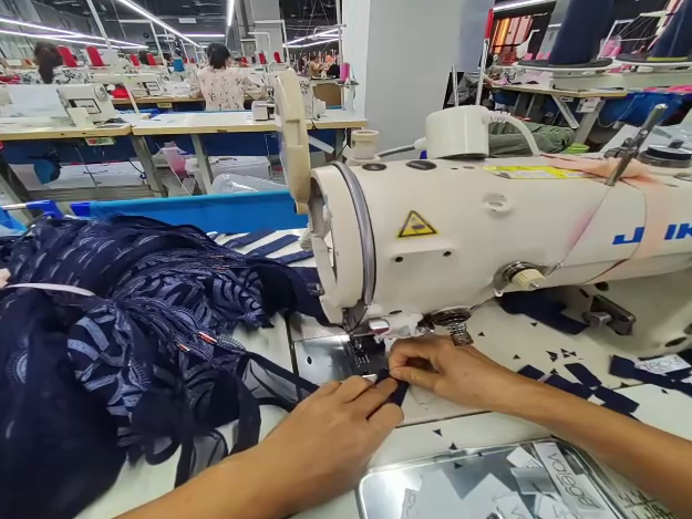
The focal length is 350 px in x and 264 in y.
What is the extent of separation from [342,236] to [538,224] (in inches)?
4.20

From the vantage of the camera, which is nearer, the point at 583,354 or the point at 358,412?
the point at 358,412

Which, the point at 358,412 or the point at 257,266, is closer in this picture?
the point at 358,412

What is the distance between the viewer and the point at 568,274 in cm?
23.9

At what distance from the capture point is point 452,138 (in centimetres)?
23.8

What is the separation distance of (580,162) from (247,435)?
335mm

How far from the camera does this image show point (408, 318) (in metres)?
0.238

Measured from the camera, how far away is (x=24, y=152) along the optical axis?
5.393ft

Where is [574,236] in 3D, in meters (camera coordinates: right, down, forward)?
(0.124, -0.017, 0.198)

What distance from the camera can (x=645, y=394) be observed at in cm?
32.4

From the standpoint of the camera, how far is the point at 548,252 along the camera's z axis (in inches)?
7.80

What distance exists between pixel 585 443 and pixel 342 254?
0.240m

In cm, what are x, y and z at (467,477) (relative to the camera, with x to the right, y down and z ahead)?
(8.5, 20.6, 25.3)

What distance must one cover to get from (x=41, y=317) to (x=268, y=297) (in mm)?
211

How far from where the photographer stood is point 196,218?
2.499ft

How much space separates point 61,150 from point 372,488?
87.71 inches

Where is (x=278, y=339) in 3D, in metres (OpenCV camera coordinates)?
(-0.074, 0.113, 0.373)

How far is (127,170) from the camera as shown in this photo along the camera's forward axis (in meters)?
2.220

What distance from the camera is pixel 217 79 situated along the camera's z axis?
2606 millimetres

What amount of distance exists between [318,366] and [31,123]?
233.2cm
